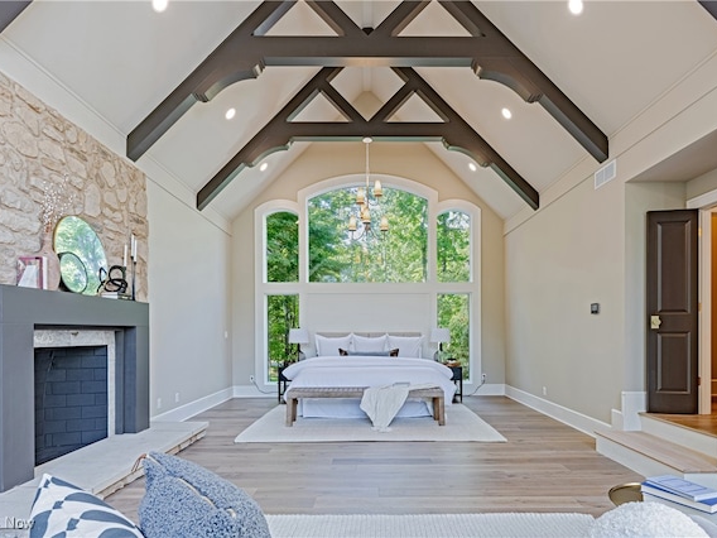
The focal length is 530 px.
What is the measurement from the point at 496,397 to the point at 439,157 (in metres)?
4.01

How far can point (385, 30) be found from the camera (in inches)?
198

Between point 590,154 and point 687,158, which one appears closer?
point 687,158

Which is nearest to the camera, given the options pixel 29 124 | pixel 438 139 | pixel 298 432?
pixel 29 124

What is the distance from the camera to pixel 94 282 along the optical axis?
438 centimetres

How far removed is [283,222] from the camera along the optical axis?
909 centimetres

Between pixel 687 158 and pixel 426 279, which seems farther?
pixel 426 279

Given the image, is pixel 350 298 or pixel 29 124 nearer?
pixel 29 124

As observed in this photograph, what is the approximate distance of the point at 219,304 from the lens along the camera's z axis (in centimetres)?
810

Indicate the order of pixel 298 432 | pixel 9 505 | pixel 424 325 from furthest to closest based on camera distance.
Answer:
pixel 424 325, pixel 298 432, pixel 9 505

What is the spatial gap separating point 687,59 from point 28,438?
5065 mm

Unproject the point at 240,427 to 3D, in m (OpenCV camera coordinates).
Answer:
(-1.29, 1.74, 5.87)

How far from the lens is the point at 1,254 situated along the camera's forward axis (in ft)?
10.9

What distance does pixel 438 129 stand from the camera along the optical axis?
22.6 ft

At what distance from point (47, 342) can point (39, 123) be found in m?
1.53

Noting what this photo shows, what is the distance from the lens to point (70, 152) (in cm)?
414

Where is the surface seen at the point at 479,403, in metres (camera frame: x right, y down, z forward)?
(1.73, 1.93, 7.62)

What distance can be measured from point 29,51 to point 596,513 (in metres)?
4.63

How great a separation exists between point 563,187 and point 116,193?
4823mm

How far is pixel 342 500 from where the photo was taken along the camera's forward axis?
3.38 meters

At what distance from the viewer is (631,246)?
490cm

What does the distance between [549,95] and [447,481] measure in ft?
11.9

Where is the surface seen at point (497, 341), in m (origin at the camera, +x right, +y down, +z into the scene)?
(2.32, 1.21, 8.83)
